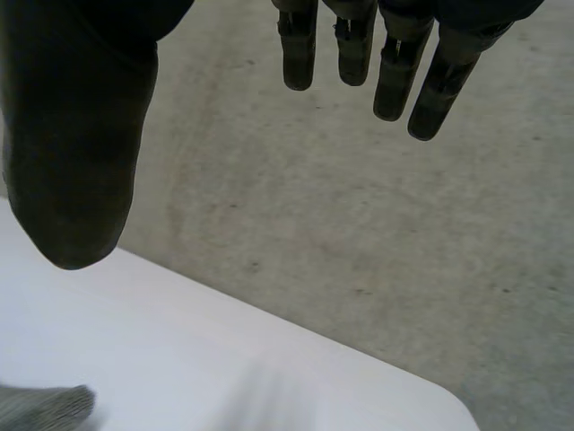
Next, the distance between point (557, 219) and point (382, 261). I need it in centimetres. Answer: Around 29.5 cm
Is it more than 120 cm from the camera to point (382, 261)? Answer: No
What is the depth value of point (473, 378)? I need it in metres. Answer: Around 0.640 m
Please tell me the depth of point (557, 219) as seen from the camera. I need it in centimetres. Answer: Around 58.6 cm
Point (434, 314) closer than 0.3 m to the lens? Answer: No
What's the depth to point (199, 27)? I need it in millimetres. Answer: Around 645 mm
